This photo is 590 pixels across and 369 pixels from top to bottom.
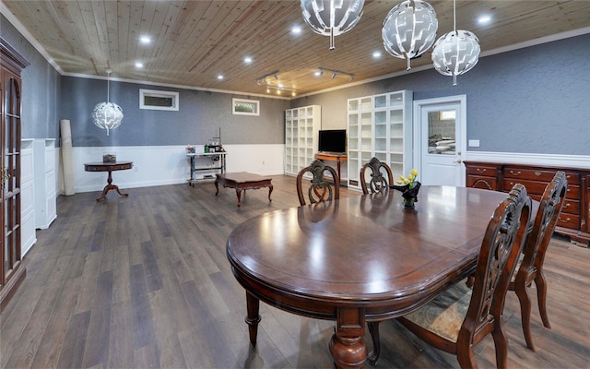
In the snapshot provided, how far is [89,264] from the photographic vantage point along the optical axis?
2832mm

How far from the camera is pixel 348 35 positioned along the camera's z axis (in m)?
3.97

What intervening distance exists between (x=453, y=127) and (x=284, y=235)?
498cm

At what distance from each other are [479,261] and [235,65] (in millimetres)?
5585

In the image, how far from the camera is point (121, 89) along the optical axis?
22.9 feet

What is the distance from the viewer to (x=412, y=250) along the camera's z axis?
127 centimetres

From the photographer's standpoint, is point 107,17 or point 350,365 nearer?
point 350,365

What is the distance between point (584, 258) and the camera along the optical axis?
2924mm

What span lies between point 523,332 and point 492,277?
1.07 meters

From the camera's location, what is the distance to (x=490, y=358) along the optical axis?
1583 millimetres

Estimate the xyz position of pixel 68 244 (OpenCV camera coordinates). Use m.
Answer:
(-2.72, 0.71, 3.37)

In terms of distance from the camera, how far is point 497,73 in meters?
4.54

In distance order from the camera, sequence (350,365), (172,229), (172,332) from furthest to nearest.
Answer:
(172,229), (172,332), (350,365)

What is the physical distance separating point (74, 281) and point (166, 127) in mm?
5952

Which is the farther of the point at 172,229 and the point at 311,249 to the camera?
the point at 172,229

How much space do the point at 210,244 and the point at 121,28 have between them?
3.13 metres

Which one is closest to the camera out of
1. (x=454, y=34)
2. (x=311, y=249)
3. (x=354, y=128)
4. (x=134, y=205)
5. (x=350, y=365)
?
(x=350, y=365)

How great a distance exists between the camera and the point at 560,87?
3.88m

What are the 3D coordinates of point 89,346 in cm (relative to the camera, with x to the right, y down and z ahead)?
(-123, 97, 169)

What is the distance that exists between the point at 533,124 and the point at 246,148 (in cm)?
708

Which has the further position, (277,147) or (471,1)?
(277,147)

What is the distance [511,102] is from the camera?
14.4ft

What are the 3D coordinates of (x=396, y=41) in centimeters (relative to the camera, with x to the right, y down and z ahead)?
(73, -102, 200)
